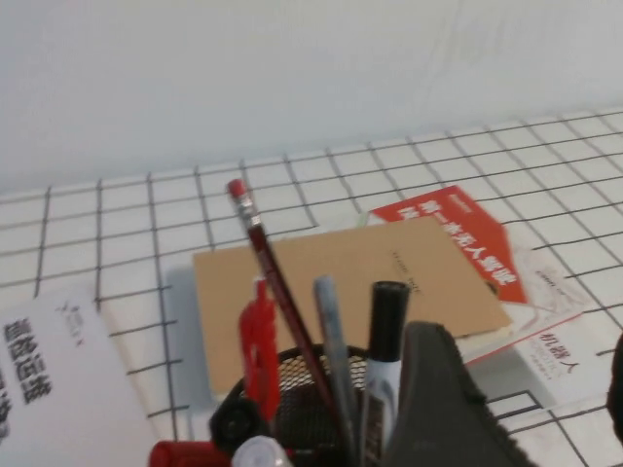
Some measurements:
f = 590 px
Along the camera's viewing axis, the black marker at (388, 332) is 224 millimetres out.
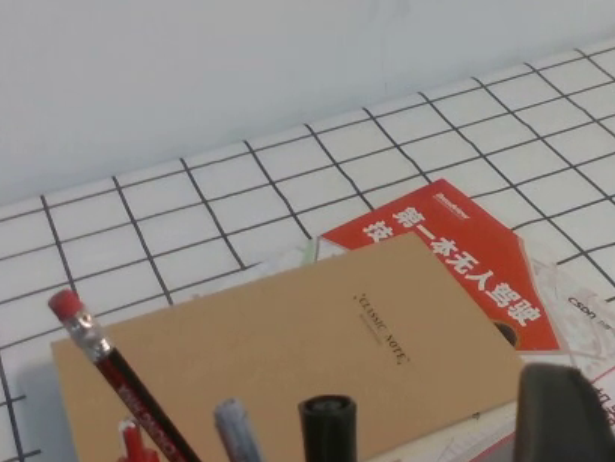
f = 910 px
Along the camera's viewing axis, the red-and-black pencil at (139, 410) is 244 millimetres out.
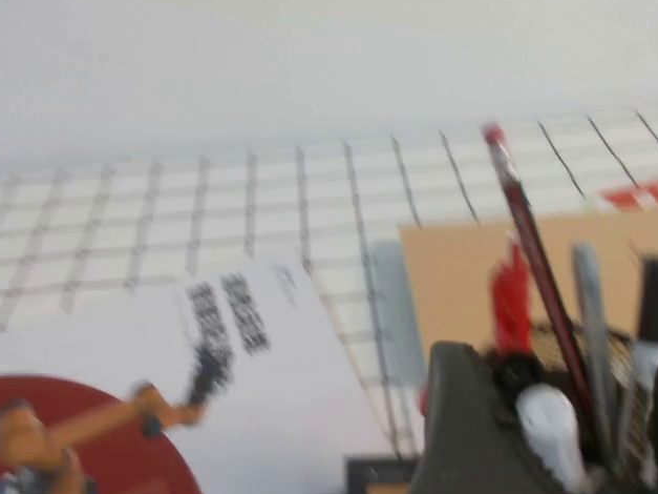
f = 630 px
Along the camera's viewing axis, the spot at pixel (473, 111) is 604 millimetres out.
